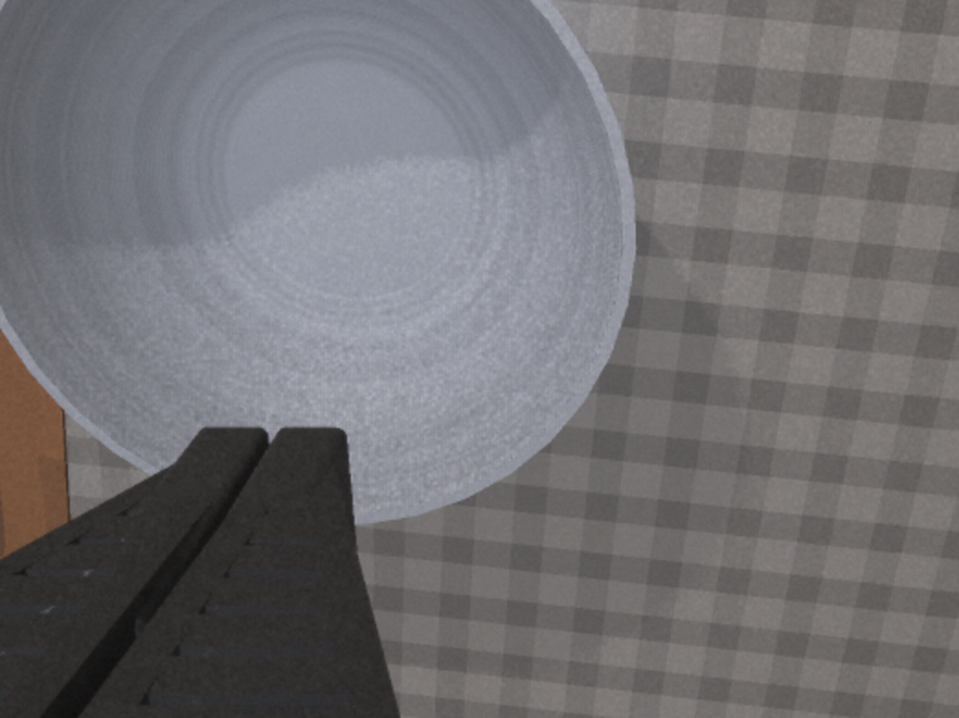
> Is the gripper going to be short of the bowl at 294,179 even after moving 0.07 m in the direction it points? (Y/N)
Y
> Estimate how much forward motion is left before the fingertips draw level with the surface at 548,395. Use m.
0.119 m
> how far r the fingers from the surface at 153,311
Use m.
0.175 m
> Is the arm lined up on the surface at 344,239, give or take 0.02 m? (Y/N)
N
> How far forward must the end effector still travel before its fingertips draw level with the surface at 344,239 (m)?
0.161 m
> Does the surface at 548,395 lie left or right of the jaws?
right
